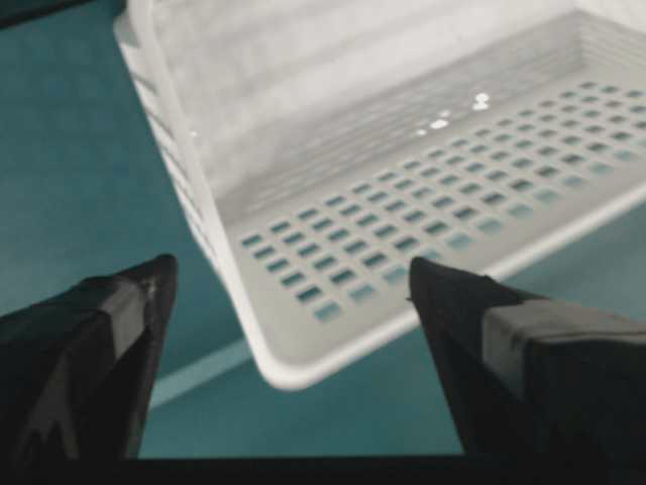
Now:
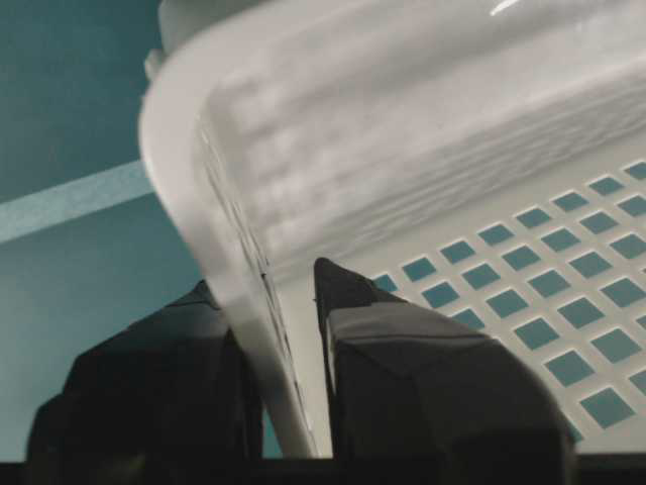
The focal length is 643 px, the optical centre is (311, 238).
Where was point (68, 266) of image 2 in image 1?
[167, 424]
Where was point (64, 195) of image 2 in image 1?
[167, 381]
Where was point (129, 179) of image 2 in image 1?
[205, 366]
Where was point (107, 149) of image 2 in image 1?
[192, 350]
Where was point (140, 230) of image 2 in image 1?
[211, 397]
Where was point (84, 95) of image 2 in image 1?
[180, 322]
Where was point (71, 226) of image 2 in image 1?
[170, 399]
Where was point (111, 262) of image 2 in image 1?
[193, 419]
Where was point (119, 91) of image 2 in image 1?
[200, 317]
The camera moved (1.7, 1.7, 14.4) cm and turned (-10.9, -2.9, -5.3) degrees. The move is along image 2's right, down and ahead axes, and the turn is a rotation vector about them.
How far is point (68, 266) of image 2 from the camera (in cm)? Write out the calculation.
Same point in image 1: (167, 424)
Lens distortion: small
With the camera's turn undone = (167, 424) rotated by (10.9, 2.9, 5.3) degrees = (195, 284)
Disparity in x = 195 − 68 = 127 px
Pixels from centre = 195 − 311 = -116 px
Depth = (focal length × move right − pixels from centre × move ahead) / disparity = (643 × 1.7 − (-116) × 14.4) / 127 = (1093.1 − (-1670.4)) / 127 = 2763.5 / 127 = 21.8 cm
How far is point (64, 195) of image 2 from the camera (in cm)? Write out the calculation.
Same point in image 1: (167, 381)
Lens distortion: small
With the camera's turn undone = (167, 381) rotated by (10.9, 2.9, 5.3) degrees = (197, 244)
Disparity in x = 197 − 64 = 133 px
Pixels from centre = 197 − 311 = -114 px
Depth = (focal length × move right − pixels from centre × move ahead) / disparity = (643 × 1.7 − (-114) × 14.4) / 133 = (1093.1 − (-1641.6)) / 133 = 2734.7 / 133 = 20.6 cm
